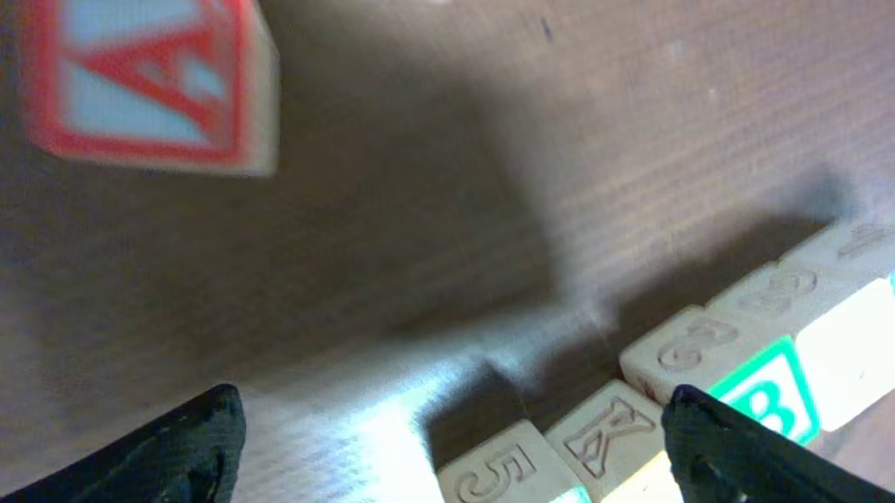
> From where the fingers are now, what move reaches the pale-topped wooden cube @ column 607, row 439? Give all three directions. Report lengths in centimetres. Format: JSON Use signs: + is left and down and forward.
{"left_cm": -4.0, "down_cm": 1.9, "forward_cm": 1.0}
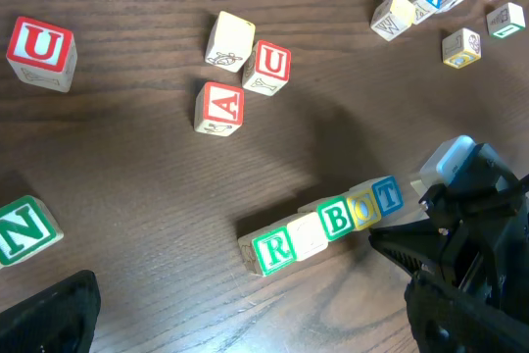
> From where the fingers are now, what move reaches the yellow cube @ column 461, row 43? Give all three directions. Report lengths in centimetres. Format: JSON Positive means left and down and forward.
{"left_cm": -24.7, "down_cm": -5.0, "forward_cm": 32.9}
